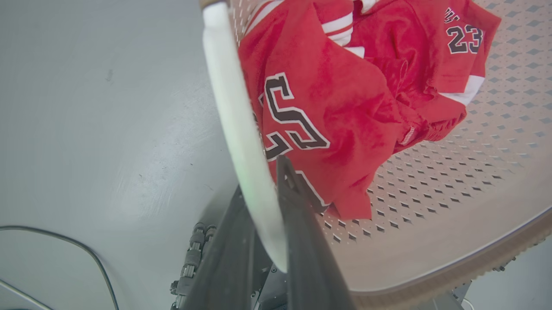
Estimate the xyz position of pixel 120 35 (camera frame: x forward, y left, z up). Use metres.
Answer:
(0.349, 0.264, 0.192)

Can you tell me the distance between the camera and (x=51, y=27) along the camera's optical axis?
0.331 m

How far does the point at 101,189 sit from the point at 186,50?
0.984 feet

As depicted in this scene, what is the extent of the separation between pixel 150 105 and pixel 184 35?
0.134m

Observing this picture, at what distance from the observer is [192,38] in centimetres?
36.3

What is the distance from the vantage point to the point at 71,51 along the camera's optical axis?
0.343 meters

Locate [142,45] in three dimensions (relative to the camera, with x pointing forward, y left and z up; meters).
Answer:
(0.357, 0.228, 0.176)

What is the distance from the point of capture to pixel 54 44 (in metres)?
0.337

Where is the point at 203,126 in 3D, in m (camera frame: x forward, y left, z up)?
(0.364, 0.123, 0.037)

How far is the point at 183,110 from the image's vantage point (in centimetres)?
36.4

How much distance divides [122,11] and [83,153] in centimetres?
26.2

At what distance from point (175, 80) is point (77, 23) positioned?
18.7 cm

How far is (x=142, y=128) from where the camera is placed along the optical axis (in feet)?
1.219

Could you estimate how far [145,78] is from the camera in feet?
1.196

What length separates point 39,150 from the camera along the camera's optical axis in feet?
1.195

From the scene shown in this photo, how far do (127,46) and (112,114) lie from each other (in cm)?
12.1

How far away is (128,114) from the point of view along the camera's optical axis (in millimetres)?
370

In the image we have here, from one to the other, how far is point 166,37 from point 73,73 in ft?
0.570
